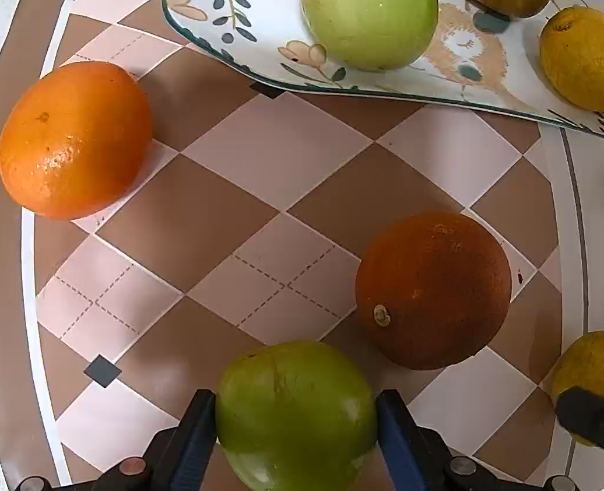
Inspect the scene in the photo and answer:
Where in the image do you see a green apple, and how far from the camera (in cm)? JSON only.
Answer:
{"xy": [295, 421], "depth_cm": 8.7}

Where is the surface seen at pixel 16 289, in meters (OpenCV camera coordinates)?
(-0.136, 0.015, 0.130)

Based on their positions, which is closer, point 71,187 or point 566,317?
point 71,187

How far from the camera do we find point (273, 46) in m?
0.141

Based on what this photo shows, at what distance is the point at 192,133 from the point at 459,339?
5.12 inches

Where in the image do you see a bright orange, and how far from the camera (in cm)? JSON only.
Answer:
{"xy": [74, 139], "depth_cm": 9.6}

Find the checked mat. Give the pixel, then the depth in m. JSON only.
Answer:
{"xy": [235, 186], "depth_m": 0.143}

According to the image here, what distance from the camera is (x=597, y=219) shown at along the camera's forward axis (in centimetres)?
16.0

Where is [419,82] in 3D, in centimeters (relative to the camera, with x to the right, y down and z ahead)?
(5.0, -7.2, 13.9)

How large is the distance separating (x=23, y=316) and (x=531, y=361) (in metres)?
0.251

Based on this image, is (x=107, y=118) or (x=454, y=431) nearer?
(x=107, y=118)

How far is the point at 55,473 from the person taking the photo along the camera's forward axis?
0.120 m

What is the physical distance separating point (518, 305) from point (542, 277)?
2.2 centimetres

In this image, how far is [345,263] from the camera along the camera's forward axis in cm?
14.4

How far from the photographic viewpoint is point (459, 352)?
0.101 m

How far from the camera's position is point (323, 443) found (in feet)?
0.285

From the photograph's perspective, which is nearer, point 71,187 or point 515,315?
point 71,187

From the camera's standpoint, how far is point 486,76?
5.98 inches

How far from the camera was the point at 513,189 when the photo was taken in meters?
0.155

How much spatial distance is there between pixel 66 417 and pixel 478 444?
0.656ft

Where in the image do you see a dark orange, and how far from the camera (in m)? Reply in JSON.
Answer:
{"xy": [431, 291], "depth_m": 0.097}
